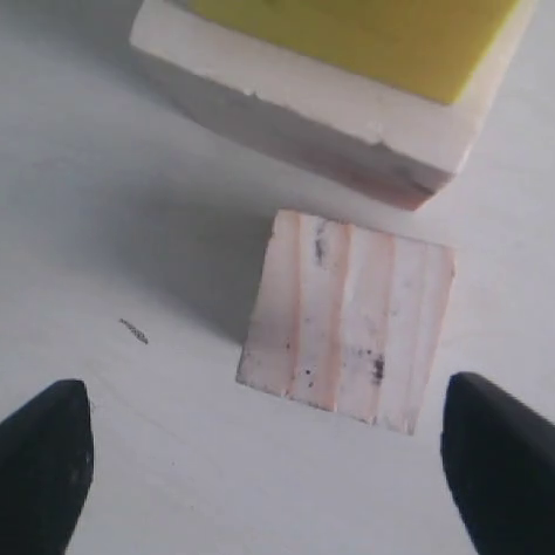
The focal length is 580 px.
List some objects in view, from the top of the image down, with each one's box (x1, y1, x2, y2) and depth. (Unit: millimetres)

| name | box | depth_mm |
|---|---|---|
| yellow block | [184, 0, 519, 103] | 100 |
| white block | [131, 0, 534, 208] | 123 |
| white striped block | [238, 211, 454, 434] | 154 |

